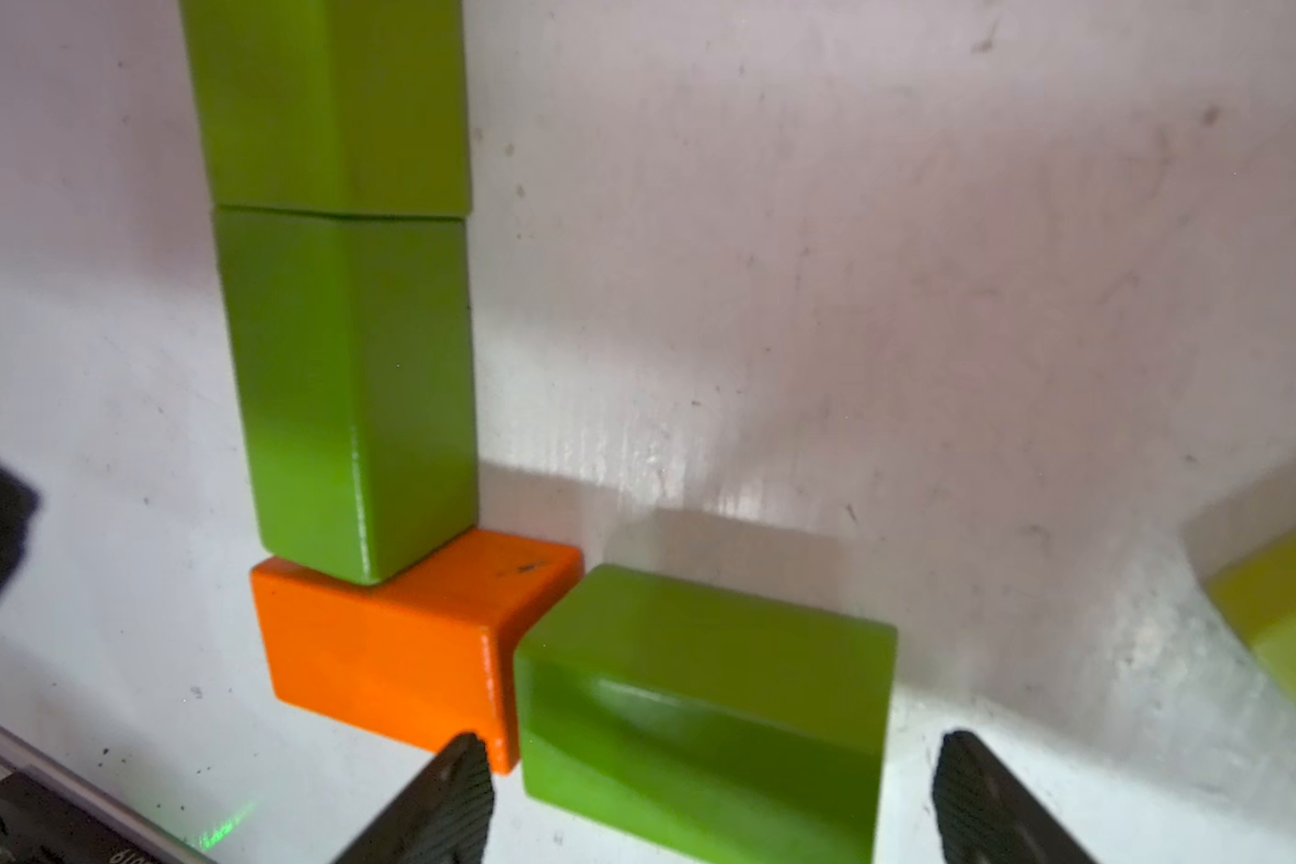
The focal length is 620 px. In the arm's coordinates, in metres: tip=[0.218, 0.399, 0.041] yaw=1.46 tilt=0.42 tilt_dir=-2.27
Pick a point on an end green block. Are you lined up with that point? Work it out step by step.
End green block: at (708, 677)
Where the gripper would land: (729, 762)
Offset right in the image ~ -0.005 m
Offset up in the image ~ 0.009 m
Image right, in the arm's axes = (cos(yaw), sin(yaw)) = (cos(1.46), sin(1.46)) = (0.111, 0.994)
Image up, in the arm's axes = (-sin(yaw), cos(yaw)) = (-0.994, 0.111)
Move = offset right * image right + offset up * image up = -0.005 * (0.111, 0.994) + 0.009 * (-0.994, 0.111) = (-0.010, -0.004) m
New position = tip + move = (0.218, 0.399) + (-0.010, -0.004) = (0.208, 0.395) m
Distance to move = sqrt((-0.010)**2 + (-0.004)**2) = 0.011 m
Lined up (within 0.02 m)? 0.011 < 0.02, so yes
